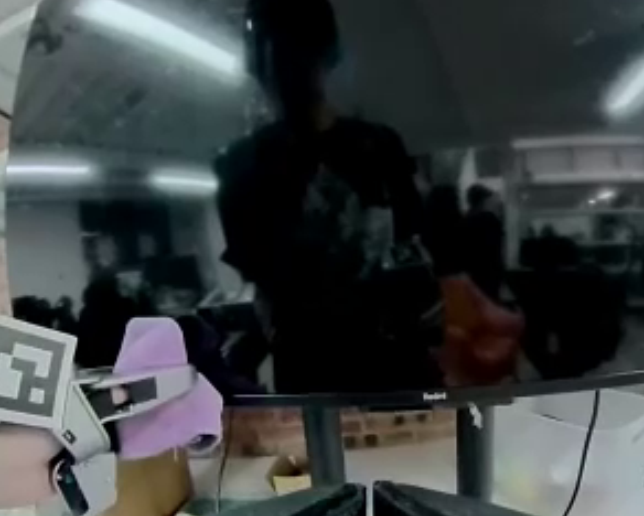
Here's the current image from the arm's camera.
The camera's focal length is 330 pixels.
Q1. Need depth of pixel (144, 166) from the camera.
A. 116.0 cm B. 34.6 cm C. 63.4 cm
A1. B

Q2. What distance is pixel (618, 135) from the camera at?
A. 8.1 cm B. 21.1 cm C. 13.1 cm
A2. B

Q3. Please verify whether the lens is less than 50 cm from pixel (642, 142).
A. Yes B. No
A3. A

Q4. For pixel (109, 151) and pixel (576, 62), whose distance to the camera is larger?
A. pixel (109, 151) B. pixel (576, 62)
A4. A

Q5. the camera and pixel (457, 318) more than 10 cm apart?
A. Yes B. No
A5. A

